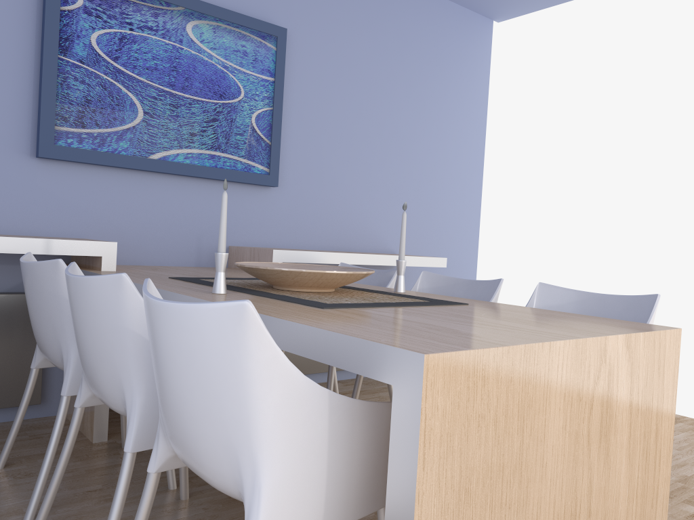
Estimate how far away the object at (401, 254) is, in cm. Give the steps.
Edges: (404, 202), (399, 292)
Actual span ≈ 34.6 cm
Apparent span = sqrt((404 - 399)^2 + (292 - 202)^2) = 90 px
Focal length ≈ 600 px
Distance from the camera = focal length * actual span / apparent span = 600 * 34.6 / 90 = 230.7 cm
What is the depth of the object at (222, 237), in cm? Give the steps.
Edges: (226, 179), (219, 293)
Actual span ≈ 34.7 cm
Apparent span = sqrt((226 - 219)^2 + (293 - 179)^2) = 114 px
Distance from the camera = focal length * actual span / apparent span = 600 * 34.7 / 114 = 182.6 cm
